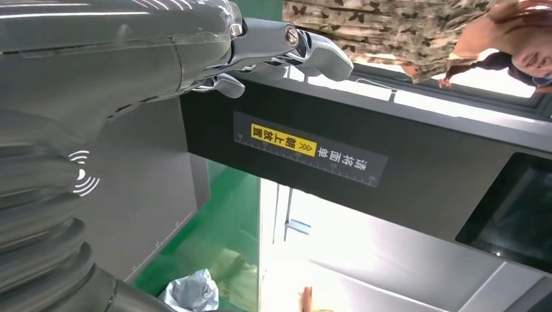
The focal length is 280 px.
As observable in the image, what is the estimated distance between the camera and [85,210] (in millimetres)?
291
